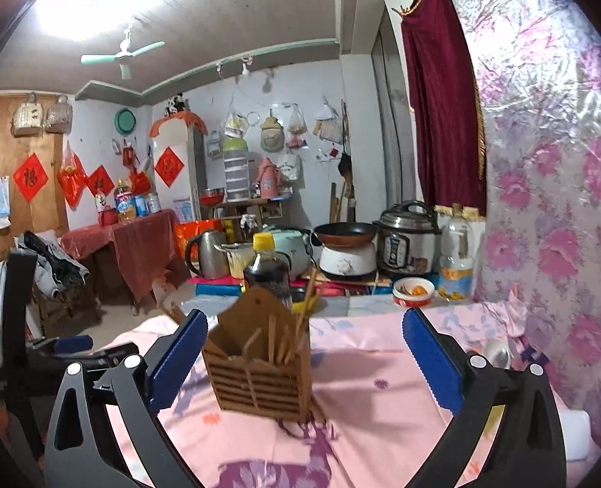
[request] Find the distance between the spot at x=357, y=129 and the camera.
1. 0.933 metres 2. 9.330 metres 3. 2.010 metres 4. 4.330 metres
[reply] 3
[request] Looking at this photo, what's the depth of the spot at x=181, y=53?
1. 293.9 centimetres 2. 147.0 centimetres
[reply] 2
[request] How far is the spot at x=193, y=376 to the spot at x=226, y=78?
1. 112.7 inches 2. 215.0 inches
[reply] 1
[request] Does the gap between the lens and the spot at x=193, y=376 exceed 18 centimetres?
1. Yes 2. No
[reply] 1
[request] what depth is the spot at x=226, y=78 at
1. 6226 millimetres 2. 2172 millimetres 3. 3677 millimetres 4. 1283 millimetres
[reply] 2
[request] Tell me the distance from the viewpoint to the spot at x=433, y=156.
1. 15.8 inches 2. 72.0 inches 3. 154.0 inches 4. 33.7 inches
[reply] 4
